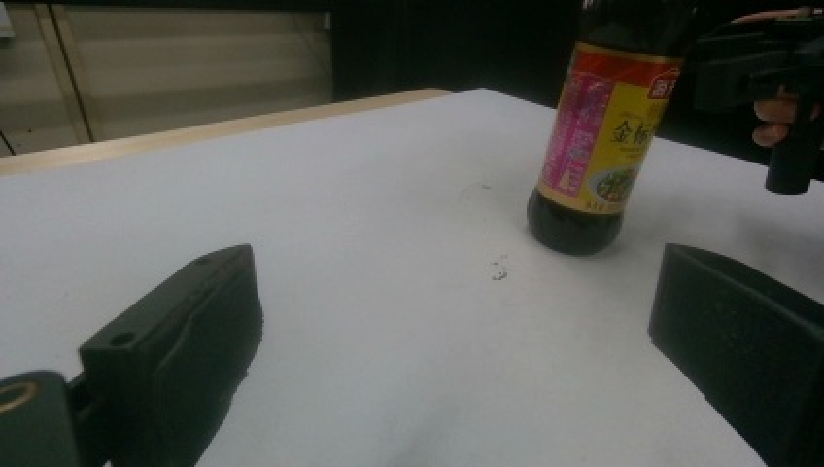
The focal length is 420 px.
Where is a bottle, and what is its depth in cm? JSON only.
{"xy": [636, 34], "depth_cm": 22.2}
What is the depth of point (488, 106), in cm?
59.3
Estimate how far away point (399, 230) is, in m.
0.295
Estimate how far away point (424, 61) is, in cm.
129.4
